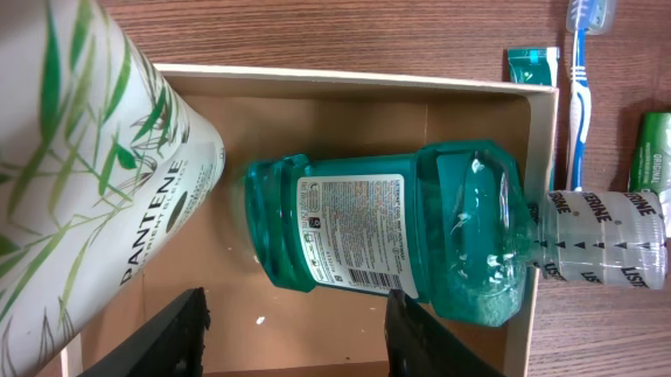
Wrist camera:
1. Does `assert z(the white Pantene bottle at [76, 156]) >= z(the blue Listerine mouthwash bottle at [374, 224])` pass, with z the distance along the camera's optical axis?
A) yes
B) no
B)
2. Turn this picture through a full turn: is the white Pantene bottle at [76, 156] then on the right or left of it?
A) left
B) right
A)
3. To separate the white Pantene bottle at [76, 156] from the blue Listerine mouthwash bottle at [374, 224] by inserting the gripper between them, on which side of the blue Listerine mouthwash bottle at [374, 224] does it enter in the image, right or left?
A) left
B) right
A)
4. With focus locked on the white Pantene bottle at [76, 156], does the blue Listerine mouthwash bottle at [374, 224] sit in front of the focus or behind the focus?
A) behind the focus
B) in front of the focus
A)
